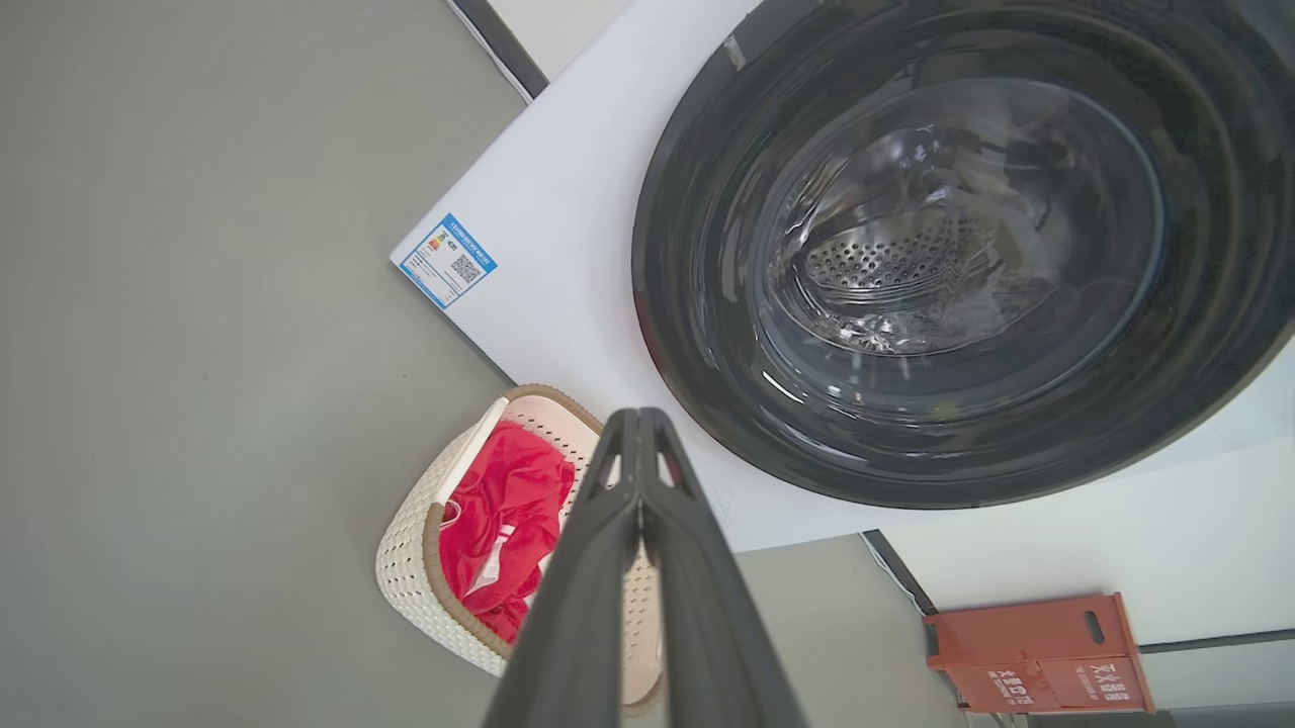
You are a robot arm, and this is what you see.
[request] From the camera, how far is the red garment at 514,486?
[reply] Approximately 48 cm.
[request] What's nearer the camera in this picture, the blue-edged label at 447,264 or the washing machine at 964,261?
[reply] The washing machine.
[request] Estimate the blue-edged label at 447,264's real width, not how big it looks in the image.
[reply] Approximately 7 cm.
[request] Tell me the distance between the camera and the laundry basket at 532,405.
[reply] Approximately 49 cm.
